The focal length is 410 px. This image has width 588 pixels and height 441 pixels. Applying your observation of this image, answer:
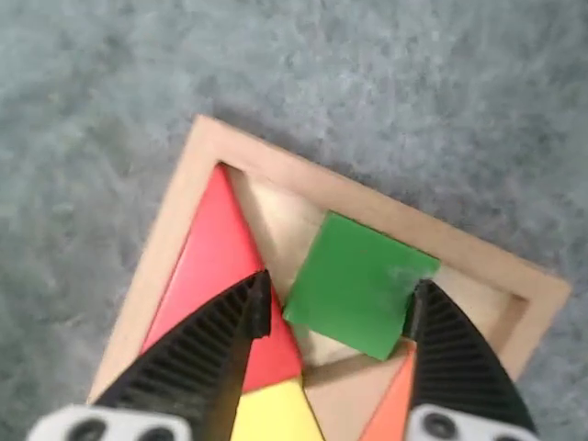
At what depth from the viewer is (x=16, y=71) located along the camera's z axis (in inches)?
4.99

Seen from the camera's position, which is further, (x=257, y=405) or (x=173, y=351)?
(x=257, y=405)

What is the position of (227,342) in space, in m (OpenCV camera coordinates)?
(-0.018, 0.029, 0.098)

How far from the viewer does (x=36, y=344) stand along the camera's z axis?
14.4 cm

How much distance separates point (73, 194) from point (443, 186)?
0.117m

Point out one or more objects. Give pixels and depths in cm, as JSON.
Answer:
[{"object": "square wooden tray", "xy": [285, 171], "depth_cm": 12.2}, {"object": "yellow triangle", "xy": [276, 415], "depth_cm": 13.6}, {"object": "red triangle", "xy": [216, 262], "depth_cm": 12.7}, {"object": "green square", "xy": [356, 281], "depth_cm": 12.5}]

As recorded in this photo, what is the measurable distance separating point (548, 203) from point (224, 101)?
0.345 ft

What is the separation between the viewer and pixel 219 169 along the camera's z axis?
0.402 feet

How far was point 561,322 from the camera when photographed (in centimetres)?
13.7

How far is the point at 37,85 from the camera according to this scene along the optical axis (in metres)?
0.127

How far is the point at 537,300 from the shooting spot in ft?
0.416

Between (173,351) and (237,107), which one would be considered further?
(237,107)

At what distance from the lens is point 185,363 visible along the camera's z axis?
0.090 meters

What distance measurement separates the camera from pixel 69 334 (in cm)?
14.2

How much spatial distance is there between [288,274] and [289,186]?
1.20 inches

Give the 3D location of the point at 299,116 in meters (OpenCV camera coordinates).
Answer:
(-0.001, -0.032, 0.127)

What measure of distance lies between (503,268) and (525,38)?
0.068m
